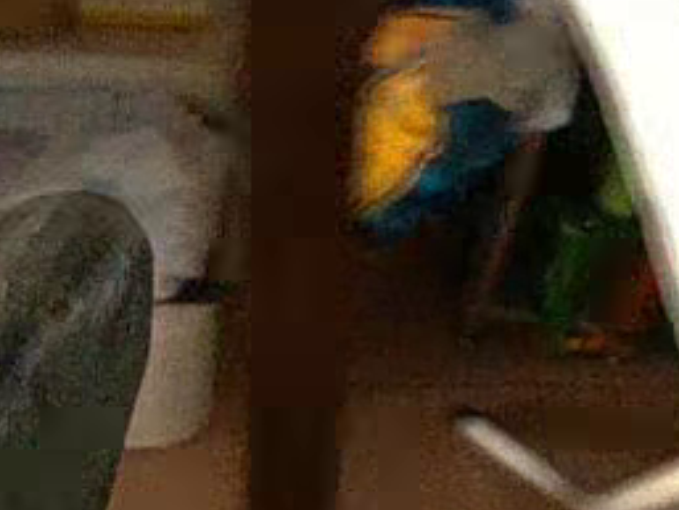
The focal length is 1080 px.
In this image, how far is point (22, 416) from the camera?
0.072 m

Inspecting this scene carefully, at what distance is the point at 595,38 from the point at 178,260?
0.547 meters

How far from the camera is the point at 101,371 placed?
0.289ft

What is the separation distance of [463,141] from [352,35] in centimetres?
34.9

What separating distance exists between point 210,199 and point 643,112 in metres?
0.600

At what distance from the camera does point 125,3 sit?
944 millimetres

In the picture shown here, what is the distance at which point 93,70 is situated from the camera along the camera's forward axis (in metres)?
0.888

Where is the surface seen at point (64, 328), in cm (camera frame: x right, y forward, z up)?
(-2.0, 8.0, -0.5)

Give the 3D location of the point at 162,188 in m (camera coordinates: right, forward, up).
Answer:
(-0.133, 0.833, 0.051)

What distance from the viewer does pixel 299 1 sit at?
458mm

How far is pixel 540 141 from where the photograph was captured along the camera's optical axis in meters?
0.947

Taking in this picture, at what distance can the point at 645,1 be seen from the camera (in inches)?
11.24

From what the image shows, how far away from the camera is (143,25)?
948 mm

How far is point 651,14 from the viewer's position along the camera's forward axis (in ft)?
0.920

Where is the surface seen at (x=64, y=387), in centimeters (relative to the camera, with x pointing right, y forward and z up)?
(-1.9, 7.9, -0.9)
